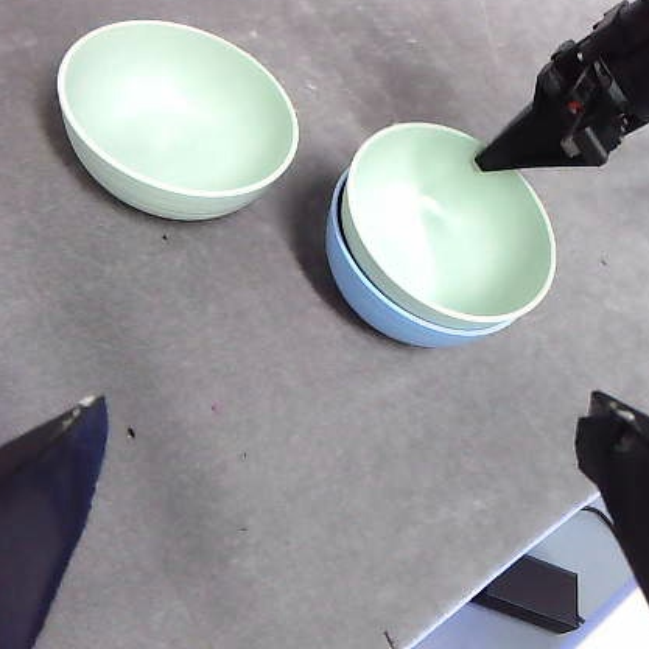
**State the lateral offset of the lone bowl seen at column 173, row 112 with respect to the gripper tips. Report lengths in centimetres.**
About 11.3 centimetres to the left, I think.

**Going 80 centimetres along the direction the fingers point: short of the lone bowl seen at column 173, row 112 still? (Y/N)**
N

